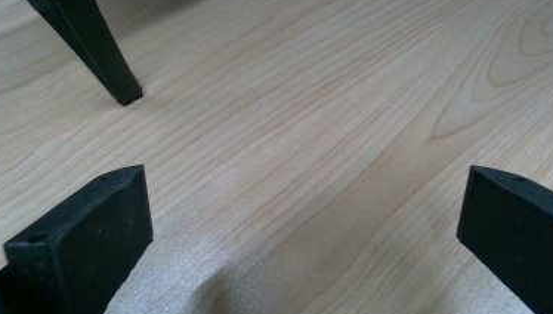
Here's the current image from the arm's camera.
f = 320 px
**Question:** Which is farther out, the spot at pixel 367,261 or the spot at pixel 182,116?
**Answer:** the spot at pixel 182,116

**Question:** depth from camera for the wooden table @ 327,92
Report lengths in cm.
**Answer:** 25 cm

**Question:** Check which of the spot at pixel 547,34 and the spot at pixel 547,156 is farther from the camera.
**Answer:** the spot at pixel 547,34

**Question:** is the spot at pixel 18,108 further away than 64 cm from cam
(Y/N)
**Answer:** N

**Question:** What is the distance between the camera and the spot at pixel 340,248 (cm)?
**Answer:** 18 cm

